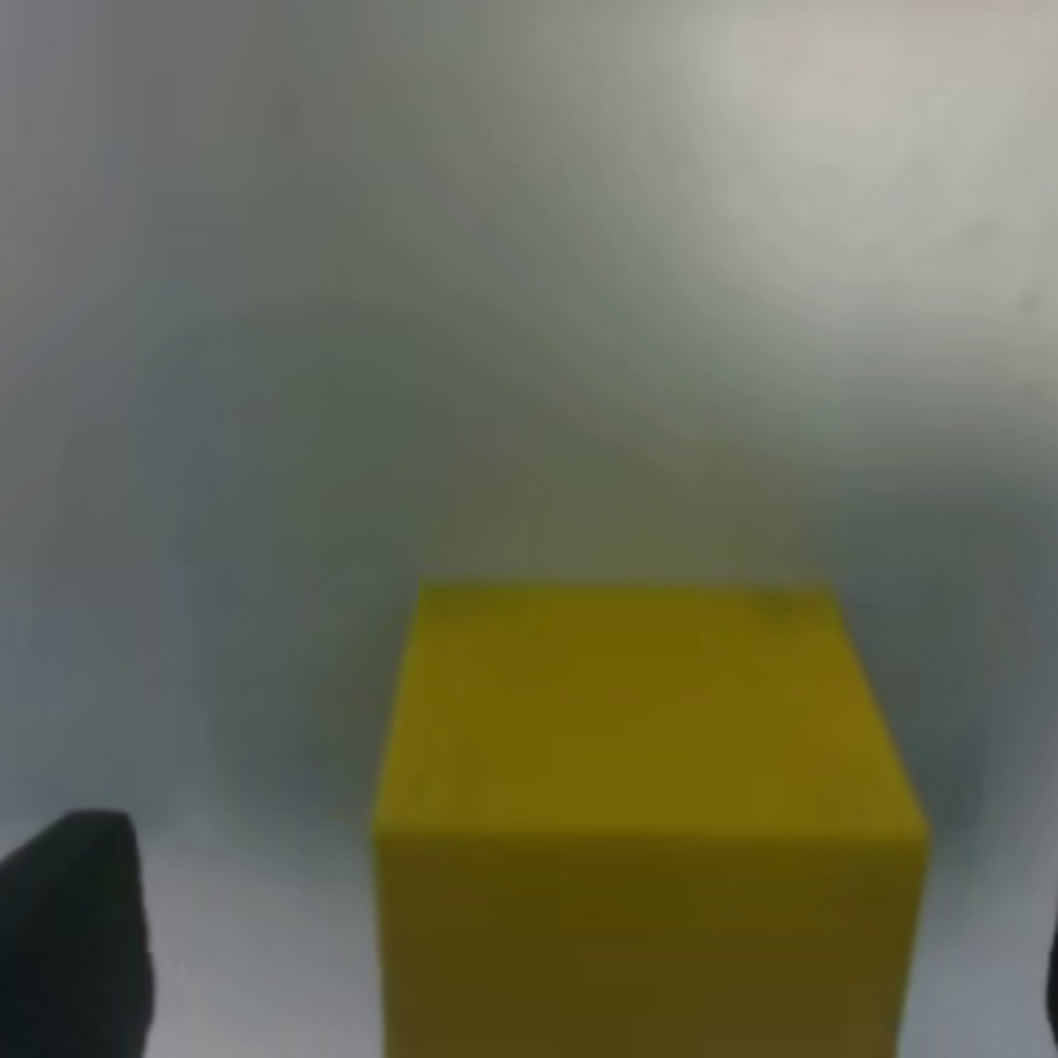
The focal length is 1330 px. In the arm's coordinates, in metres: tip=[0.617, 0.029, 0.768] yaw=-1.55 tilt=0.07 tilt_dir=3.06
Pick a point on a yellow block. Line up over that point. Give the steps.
Yellow block: at (649, 818)
Going straight down, the gripper lands at: (608, 863)
Offset right in the image ~ 0.003 m
Offset up in the image ~ 0.016 m
Image right, in the arm's axes = (cos(yaw), sin(yaw)) = (cos(-1.55), sin(-1.55)) = (0.021, -1.000)
Image up, in the arm's axes = (-sin(yaw), cos(yaw)) = (1.000, 0.021)
Move = offset right * image right + offset up * image up = 0.003 * (0.021, -1.000) + 0.016 * (1.000, 0.021) = (0.016, -0.003) m
Target = tip + move = (0.617, 0.029) + (0.016, -0.003) = (0.633, 0.026) m
Length of the move = sqrt(0.016**2 + (-0.003)**2) = 0.016 m
Already lined up (within 0.02 m)? 0.016 < 0.02, so yes
